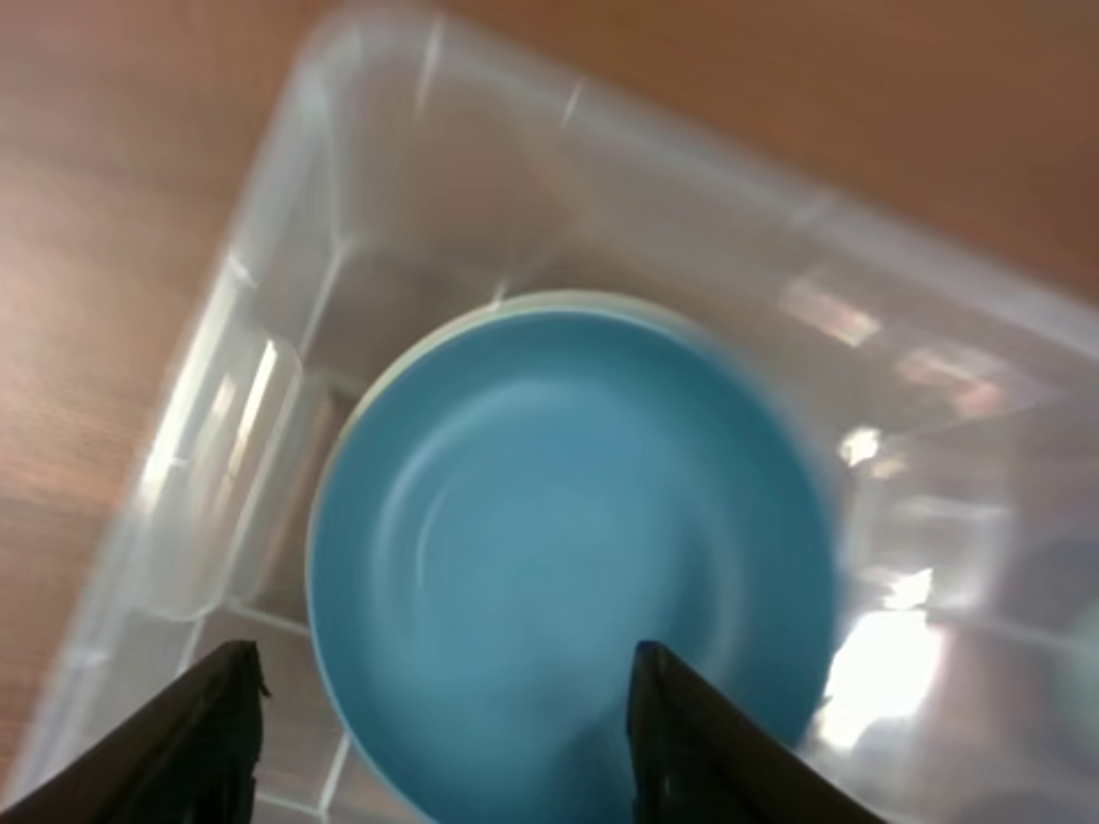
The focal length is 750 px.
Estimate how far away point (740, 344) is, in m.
0.321
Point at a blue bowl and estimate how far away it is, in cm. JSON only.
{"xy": [573, 511], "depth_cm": 32.6}
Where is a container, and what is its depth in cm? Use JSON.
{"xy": [472, 181], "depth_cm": 26.2}
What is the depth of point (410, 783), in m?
0.267
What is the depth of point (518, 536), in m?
0.321
